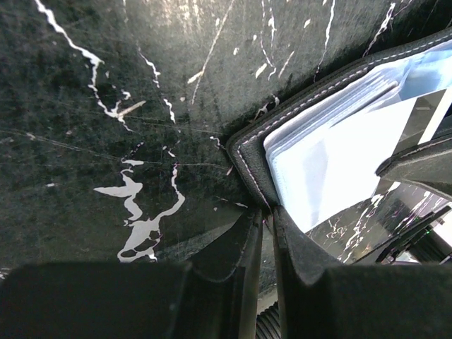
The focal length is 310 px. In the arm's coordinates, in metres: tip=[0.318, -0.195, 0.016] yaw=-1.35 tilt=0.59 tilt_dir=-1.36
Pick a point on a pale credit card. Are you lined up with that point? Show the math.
Pale credit card: at (371, 149)
Going straight down, the gripper lands at: (262, 204)
Error right in the image ≈ 0.046 m
Error up in the image ≈ 0.029 m
Image right, in the arm's axes = (cos(yaw), sin(yaw)) = (cos(-1.35), sin(-1.35)) = (0.219, -0.976)
Image up, in the arm's axes = (-sin(yaw), cos(yaw)) = (0.976, 0.219)
Move = error right × image right + error up × image up = 0.046 × (0.219, -0.976) + 0.029 × (0.976, 0.219) = (0.038, -0.039) m
Goal = tip + move = (0.318, -0.195) + (0.038, -0.039) = (0.356, -0.234) m
Distance to move = √(0.038² + (-0.039)²) = 0.054 m
Lined up (within 0.02 m)? 0.054 ≥ 0.02, so no
